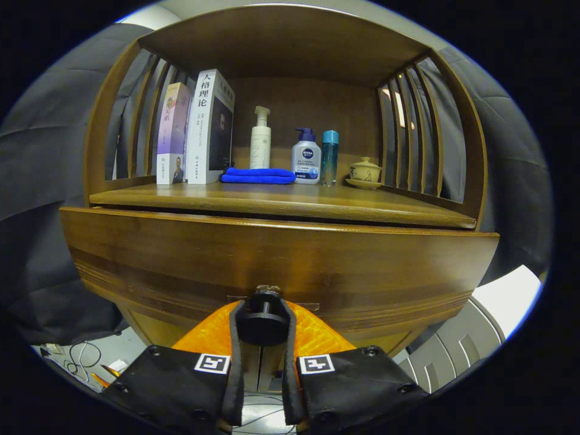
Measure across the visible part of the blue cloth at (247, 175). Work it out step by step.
Physical size ≈ 13.5 cm
Edges: (222, 175), (295, 176)
Size in pixels = √((295 − 222)² + (176 − 175)²) = 73 px
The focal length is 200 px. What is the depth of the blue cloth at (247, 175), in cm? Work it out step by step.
Depth = focal length × physical size / size in pixels = 200 × 13.5 / 73 = 37.0 cm
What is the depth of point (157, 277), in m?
0.160
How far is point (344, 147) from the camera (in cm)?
46.2
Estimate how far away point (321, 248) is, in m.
0.135
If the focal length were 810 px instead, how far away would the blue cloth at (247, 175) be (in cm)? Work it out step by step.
Depth = focal length × physical size / size in pixels = 810 × 13.5 / 73 = 149.8 cm
